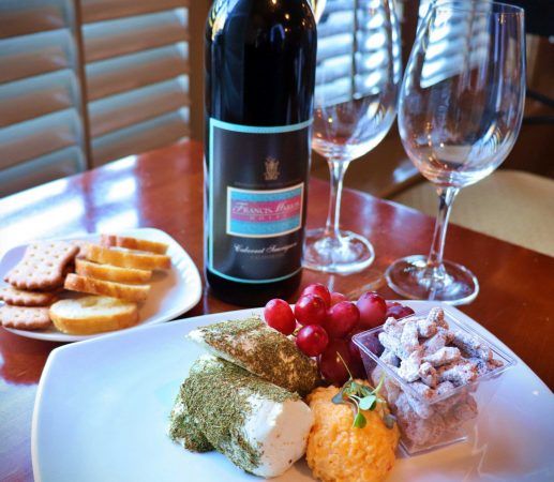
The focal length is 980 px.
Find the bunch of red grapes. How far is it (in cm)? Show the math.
Pixel: (332, 327)
Edges: (266, 321), (413, 313)
Apparent size = sqrt((413 - 266)^2 + (321 - 313)^2) = 147 px
Real size ≈ 8.9 cm
Distance from the camera = focal length * real size / apparent size = 980 * 8.9 / 147 = 59.3 cm
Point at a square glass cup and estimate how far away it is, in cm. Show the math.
Pixel: (440, 408)
Edges: (370, 382), (485, 406)
Apparent size = sqrt((485 - 370)^2 + (406 - 382)^2) = 117 px
Real size ≈ 6.5 cm
Distance from the camera = focal length * real size / apparent size = 980 * 6.5 / 117 = 54.4 cm
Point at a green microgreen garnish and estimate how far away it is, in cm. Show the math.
Pixel: (361, 398)
Edges: (337, 352), (388, 427)
Apparent size = sqrt((388 - 337)^2 + (427 - 352)^2) = 91 px
Real size ≈ 5.0 cm
Distance from the camera = focal length * real size / apparent size = 980 * 5.0 / 91 = 53.8 cm
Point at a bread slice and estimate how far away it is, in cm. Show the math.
Pixel: (93, 315)
Edges: (50, 316), (137, 314)
Apparent size = sqrt((137 - 50)^2 + (316 - 314)^2) = 87 px
Real size ≈ 5.6 cm
Distance from the camera = focal length * real size / apparent size = 980 * 5.6 / 87 = 63.1 cm
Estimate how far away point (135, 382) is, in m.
0.584
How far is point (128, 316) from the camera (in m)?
0.642
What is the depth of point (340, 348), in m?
0.585
